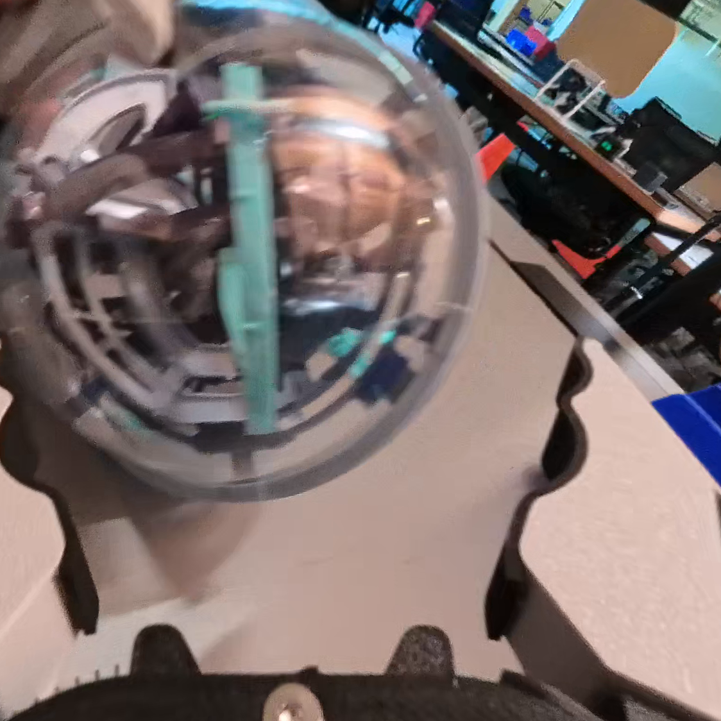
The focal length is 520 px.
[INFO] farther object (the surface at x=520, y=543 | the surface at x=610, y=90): the surface at x=610, y=90
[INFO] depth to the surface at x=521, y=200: 259 centimetres
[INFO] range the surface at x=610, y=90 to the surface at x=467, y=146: 206 centimetres
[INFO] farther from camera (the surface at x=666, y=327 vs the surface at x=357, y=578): the surface at x=666, y=327
